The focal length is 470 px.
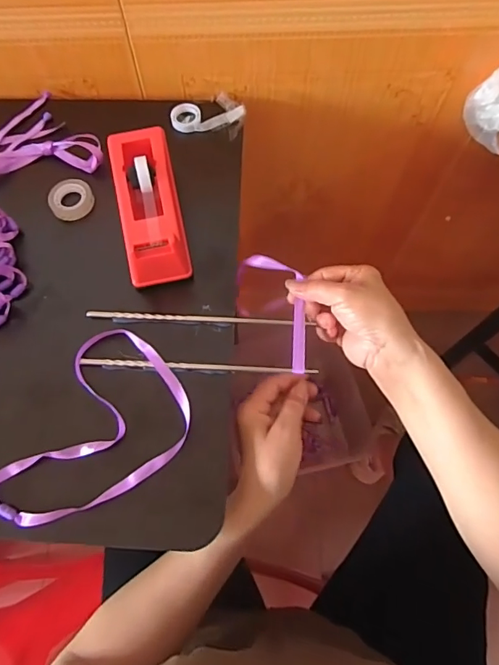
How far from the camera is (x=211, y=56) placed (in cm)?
54.2

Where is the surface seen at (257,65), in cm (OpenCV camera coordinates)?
(1.0, -33.0, 55.7)

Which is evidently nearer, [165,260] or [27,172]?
[165,260]

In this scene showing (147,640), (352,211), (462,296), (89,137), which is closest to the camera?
(147,640)

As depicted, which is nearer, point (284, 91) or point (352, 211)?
point (284, 91)

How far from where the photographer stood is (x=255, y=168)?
0.726 meters

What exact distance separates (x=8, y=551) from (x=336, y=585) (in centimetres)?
91.8

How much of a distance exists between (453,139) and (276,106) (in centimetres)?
26.4

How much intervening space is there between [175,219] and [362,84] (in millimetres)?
332

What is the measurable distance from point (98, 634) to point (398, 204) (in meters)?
0.749

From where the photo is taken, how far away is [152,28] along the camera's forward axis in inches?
20.06

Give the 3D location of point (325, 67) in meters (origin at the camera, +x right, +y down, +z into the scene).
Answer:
(0.093, -0.327, 0.560)

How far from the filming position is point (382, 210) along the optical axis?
2.807 feet

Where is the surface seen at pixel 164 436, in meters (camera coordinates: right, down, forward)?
(-0.077, 0.091, 0.429)

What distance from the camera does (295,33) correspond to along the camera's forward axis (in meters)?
0.517

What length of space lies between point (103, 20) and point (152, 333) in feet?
1.190

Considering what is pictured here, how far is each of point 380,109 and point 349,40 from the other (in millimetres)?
125

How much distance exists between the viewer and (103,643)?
409mm

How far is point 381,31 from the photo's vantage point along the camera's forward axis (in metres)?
0.513

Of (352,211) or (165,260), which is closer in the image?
(165,260)

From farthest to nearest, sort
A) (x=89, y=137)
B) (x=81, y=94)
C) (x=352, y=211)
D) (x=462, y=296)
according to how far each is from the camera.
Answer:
(x=462, y=296) → (x=352, y=211) → (x=81, y=94) → (x=89, y=137)

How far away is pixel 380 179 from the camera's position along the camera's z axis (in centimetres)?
78.1

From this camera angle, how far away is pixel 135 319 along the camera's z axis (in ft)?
1.530
